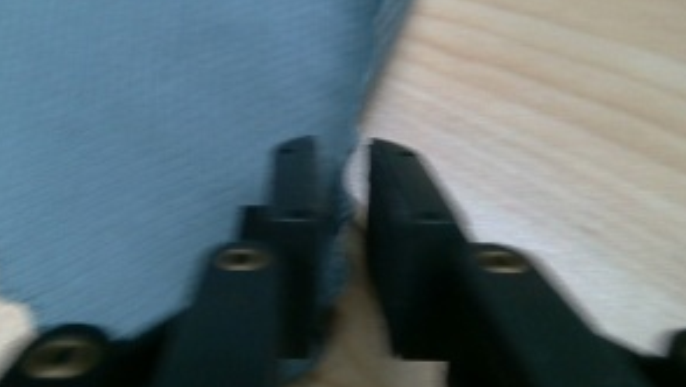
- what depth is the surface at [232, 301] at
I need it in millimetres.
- 61 mm
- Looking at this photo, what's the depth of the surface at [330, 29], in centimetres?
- 13.2 cm
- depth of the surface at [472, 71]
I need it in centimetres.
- 13.2 cm
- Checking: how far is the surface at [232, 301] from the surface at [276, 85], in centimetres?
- 7.5 cm
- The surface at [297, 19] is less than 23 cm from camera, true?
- yes
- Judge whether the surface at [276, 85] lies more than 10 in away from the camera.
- no
